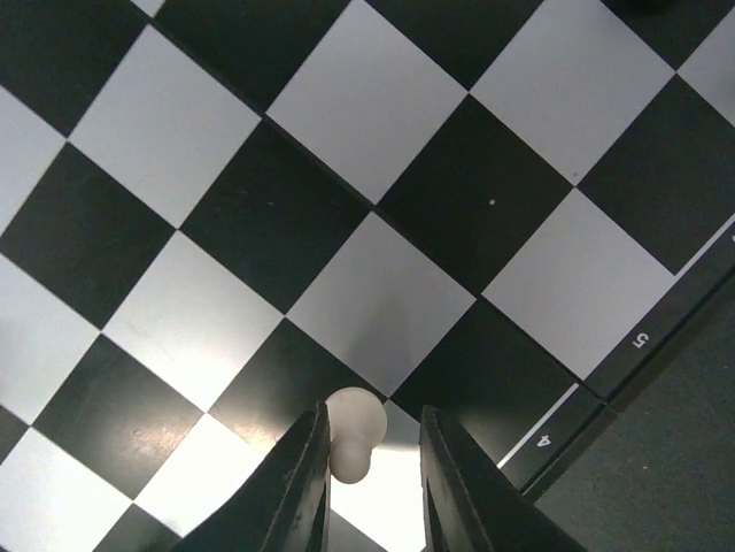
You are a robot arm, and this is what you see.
The camera is separated from pixel (291, 170) by 3.9 inches.
In this image, the depth of pixel (590, 156) is roughly 3.9 inches.
The distance between the lens and pixel (480, 113) is 3.8 inches.
